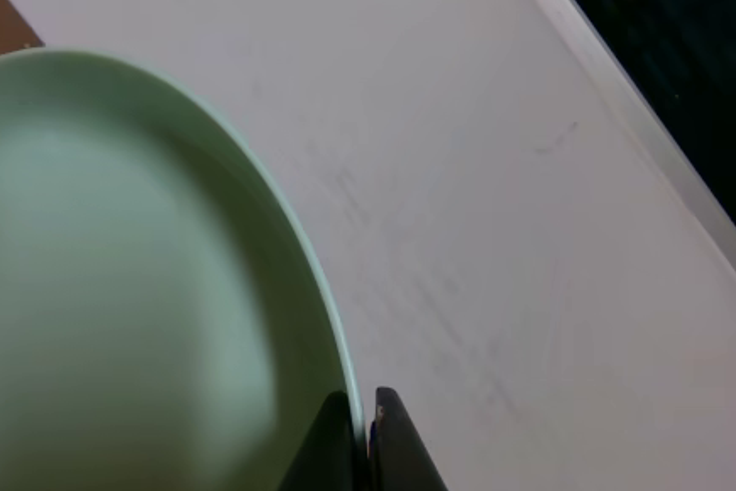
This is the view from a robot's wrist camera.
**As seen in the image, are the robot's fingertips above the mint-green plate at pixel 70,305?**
no

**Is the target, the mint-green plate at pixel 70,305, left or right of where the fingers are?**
left

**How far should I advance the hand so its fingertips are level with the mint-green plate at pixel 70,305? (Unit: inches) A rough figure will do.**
2

